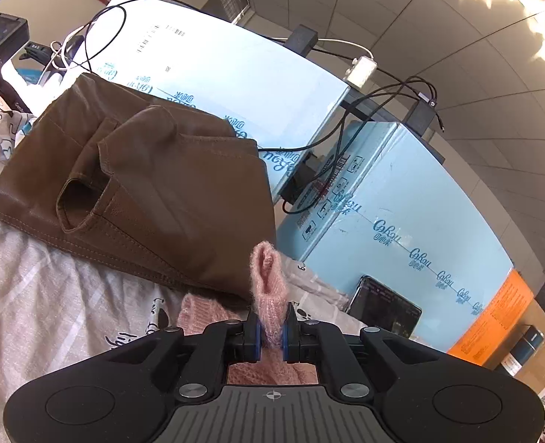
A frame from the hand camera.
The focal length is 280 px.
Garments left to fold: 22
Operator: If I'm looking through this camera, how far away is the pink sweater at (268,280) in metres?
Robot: 0.125
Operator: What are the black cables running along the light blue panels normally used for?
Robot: They are normally used to carry power or data between devices.
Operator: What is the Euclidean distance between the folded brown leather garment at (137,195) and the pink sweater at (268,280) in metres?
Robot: 0.097
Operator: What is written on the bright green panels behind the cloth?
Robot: The panels are light blue, not green.
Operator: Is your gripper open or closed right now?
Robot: Closed, pinching some fabric
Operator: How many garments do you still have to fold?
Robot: I still have 22 garments to fold.
